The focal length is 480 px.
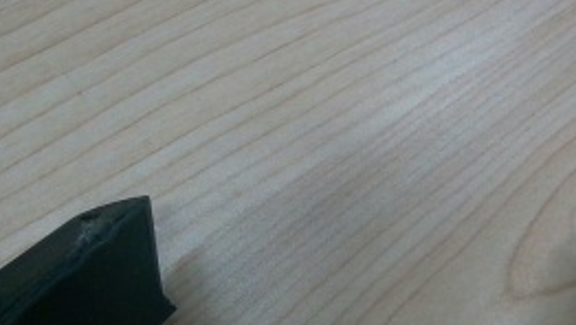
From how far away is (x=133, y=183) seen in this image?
4.39 inches

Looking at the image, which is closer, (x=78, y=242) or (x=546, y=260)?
(x=78, y=242)

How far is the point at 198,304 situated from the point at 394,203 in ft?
0.150

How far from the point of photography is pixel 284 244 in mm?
100

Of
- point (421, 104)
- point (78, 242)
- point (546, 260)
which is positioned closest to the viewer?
point (78, 242)

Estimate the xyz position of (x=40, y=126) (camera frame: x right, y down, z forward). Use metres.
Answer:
(-0.058, -0.008, 0.122)

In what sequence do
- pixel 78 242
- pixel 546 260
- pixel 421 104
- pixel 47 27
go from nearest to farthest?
pixel 78 242 → pixel 546 260 → pixel 421 104 → pixel 47 27

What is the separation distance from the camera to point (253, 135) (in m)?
0.115

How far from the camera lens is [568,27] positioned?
122 millimetres

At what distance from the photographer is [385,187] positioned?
0.104 meters

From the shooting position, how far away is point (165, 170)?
0.112 meters

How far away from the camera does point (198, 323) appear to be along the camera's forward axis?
9.4 centimetres

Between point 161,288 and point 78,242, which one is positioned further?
point 161,288

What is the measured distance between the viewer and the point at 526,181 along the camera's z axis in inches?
3.98

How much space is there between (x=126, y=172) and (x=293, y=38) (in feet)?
0.176

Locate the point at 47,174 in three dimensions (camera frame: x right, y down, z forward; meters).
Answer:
(-0.054, 0.003, 0.115)

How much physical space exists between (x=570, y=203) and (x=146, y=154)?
0.315 ft

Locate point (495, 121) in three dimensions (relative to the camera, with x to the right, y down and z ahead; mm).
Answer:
(49, -10, 110)

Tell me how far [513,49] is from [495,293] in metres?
0.065

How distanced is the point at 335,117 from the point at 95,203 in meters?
0.057

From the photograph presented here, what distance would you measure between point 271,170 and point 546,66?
0.074m

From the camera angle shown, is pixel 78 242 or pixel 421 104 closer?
pixel 78 242

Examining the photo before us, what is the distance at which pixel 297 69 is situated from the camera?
0.123 m
